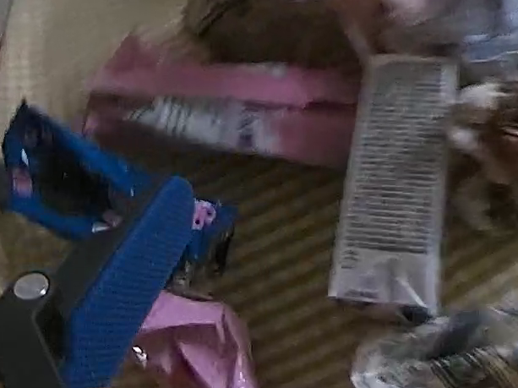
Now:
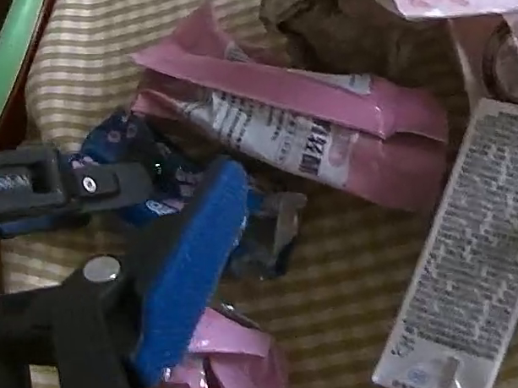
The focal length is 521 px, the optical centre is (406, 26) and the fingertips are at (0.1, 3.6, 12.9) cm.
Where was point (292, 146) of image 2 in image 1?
[228, 128]
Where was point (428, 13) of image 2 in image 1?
out of view
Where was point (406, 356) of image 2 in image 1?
[353, 267]
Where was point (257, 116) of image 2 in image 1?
[196, 109]
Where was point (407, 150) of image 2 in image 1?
[323, 115]
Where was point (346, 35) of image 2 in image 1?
[257, 29]
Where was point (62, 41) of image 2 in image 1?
[10, 88]
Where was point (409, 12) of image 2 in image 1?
out of view
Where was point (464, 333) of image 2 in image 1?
[397, 236]
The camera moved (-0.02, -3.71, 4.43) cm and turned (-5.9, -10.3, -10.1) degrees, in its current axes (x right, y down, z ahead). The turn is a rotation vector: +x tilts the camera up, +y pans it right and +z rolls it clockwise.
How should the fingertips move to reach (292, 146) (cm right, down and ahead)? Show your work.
Same point in image 1: (228, 128)
Lens distortion: large, but it mostly cancels out here
Without the rotation = (228, 128) rotated by (5.9, 10.3, 10.1) degrees = (319, 47)
Shift in y = 47 − 146 = -99 px
Pixels from centre = 47 − 26 = 21 px
Depth = (focal length × move down − pixels from centre × move ahead) ÷ shift = (521 × (-3.71) − 21 × 4.43) ÷ (-99) = (-1932.91 − 93.03) ÷ (-99) = -2025.94 ÷ (-99) = 20.5 cm
Right of the camera ≈ -4.6 cm
Down from the camera ≈ 4.9 cm
From the fingertips = (right, down, depth) − fingertips = (-4.6, 4.9, 20.5) − (0.1, 3.6, 12.9) = (-4.7, 1.3, 7.6) cm
Would the fingertips close on that exact spot? no
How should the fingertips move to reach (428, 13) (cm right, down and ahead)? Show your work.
Same point in image 1: out of view, so can't triangulate
Depth ≈ 18.5 cm
Right of the camera = (x − centre x) × depth ÷ focal length = (428 − 406) × 18.5 ÷ 521 = 0.8 cm
Down from the camera = (y − centre y) × depth ÷ focal length = (13 − 26) × 18.5 ÷ 521 = -0.5 cm
From the fingertips = (right, down, depth) − fingertips = (0.8, -0.5, 18.5) − (0.1, 3.6, 12.9) = (0.7, -4.1, 5.6) cm
Would the fingertips close on that exact spot? no
